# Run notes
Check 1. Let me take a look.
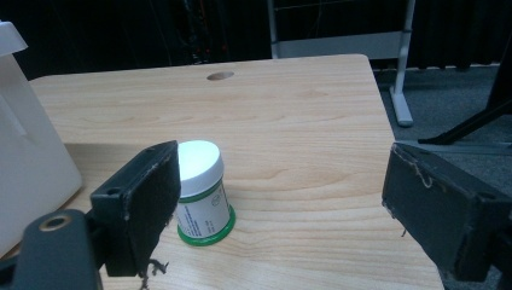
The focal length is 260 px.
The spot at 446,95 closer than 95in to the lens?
yes
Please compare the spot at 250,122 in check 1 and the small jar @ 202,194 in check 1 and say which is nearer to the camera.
small jar @ 202,194 in check 1
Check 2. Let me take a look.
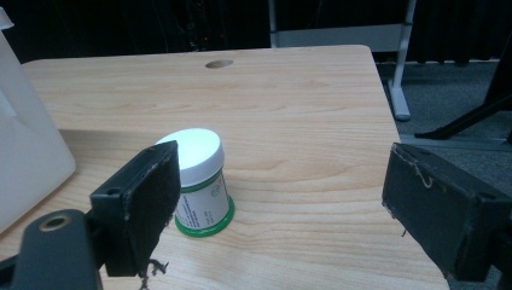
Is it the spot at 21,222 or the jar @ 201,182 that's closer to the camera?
jar @ 201,182
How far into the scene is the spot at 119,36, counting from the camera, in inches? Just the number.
77.9
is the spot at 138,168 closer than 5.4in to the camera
yes
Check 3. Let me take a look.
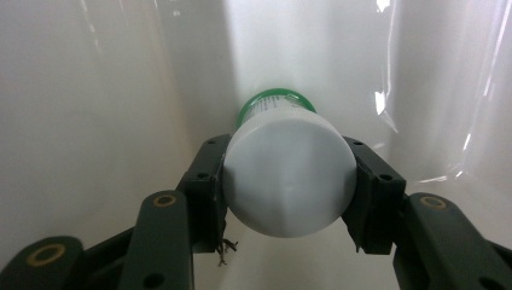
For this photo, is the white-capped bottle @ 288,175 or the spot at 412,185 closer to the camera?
white-capped bottle @ 288,175
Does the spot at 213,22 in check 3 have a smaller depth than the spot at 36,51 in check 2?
yes
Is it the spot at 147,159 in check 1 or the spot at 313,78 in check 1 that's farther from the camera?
spot at 313,78 in check 1
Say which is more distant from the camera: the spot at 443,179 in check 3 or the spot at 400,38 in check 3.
spot at 443,179 in check 3
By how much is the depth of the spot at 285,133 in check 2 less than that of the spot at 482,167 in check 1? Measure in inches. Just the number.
32.8
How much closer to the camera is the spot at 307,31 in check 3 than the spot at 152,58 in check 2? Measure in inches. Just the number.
16.6
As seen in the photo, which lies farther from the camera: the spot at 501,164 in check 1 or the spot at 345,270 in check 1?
spot at 501,164 in check 1
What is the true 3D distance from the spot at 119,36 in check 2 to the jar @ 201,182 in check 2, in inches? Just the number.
88.9
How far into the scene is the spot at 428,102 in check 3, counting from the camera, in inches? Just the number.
5.4
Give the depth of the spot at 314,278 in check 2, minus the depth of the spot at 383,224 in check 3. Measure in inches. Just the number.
2.3
